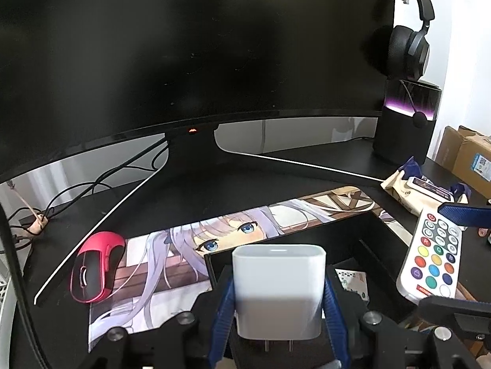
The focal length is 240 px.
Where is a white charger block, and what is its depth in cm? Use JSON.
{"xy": [278, 278], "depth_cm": 10.0}
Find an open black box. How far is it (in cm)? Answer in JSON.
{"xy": [375, 254], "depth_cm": 24.6}
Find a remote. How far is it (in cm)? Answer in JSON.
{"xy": [434, 254], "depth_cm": 12.8}
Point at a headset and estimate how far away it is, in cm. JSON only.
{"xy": [411, 44], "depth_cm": 24.6}
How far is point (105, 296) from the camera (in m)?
0.212
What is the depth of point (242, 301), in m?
0.101
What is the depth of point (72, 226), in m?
0.307
